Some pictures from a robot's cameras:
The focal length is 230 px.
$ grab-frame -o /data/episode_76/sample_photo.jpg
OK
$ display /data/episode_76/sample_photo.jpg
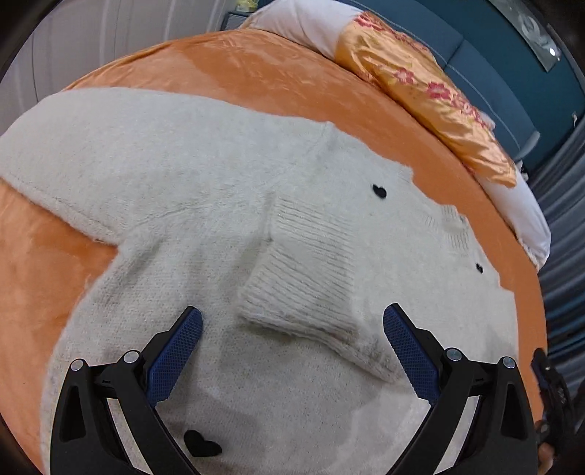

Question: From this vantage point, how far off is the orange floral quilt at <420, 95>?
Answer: Approx. 47.9 centimeters.

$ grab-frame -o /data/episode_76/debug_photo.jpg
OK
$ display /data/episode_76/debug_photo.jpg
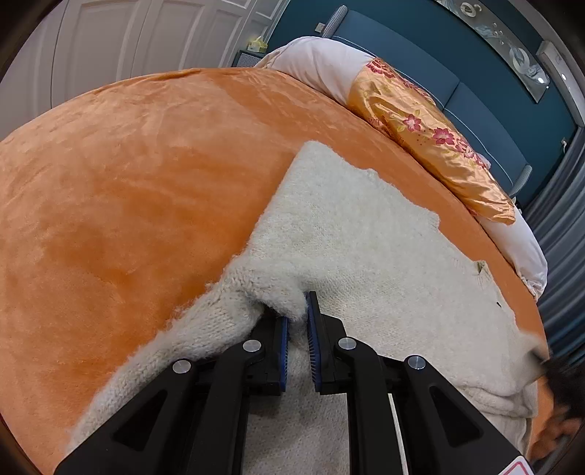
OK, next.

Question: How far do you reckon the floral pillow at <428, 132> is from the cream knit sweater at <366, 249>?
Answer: Approx. 64.2 centimeters.

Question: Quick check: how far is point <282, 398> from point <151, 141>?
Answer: Approx. 20.1 centimeters.

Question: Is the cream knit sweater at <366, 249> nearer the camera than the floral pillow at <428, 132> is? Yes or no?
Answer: Yes.

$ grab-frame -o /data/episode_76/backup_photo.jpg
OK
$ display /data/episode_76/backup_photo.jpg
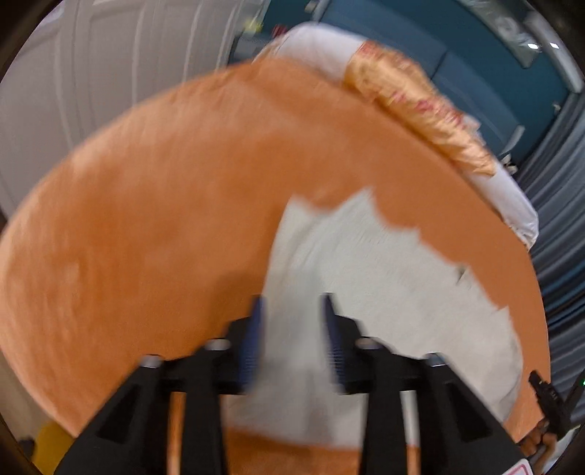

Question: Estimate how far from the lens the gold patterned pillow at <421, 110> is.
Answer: Approx. 64.9 centimeters.

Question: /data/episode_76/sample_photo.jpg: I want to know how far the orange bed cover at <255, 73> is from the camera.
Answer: Approx. 27.9 centimeters.

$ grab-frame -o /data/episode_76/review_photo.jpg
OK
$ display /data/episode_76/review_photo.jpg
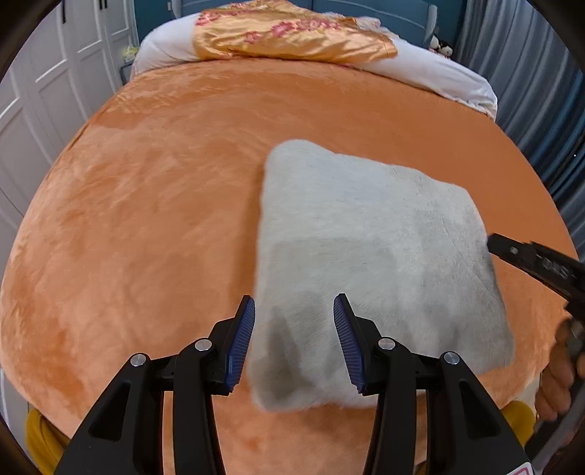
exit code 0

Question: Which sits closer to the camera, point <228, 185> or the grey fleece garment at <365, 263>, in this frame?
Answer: The grey fleece garment at <365, 263>.

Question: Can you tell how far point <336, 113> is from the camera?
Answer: Approx. 39.3 centimeters.

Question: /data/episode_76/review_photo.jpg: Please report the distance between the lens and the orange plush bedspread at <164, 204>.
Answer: Approx. 25.0 centimeters.

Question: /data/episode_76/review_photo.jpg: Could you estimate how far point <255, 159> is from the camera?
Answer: Approx. 30.0 centimeters.

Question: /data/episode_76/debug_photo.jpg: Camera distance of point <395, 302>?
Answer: Approx. 15.2 centimeters.

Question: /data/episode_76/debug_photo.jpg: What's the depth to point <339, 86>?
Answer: Approx. 58.9 centimeters.

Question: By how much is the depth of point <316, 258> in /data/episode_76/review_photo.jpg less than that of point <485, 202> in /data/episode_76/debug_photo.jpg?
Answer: 37.8 centimeters.

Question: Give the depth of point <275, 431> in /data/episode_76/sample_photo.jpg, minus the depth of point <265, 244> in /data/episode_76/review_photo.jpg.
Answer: -9.5 centimeters.

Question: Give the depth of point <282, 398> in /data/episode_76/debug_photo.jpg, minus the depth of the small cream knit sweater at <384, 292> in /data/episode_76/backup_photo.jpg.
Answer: -15.2 centimeters.

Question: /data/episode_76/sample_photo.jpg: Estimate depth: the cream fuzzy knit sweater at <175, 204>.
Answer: Approx. 12.3 centimeters.

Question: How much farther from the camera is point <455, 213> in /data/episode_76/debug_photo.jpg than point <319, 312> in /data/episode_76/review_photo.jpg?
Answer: 30.3 centimeters.

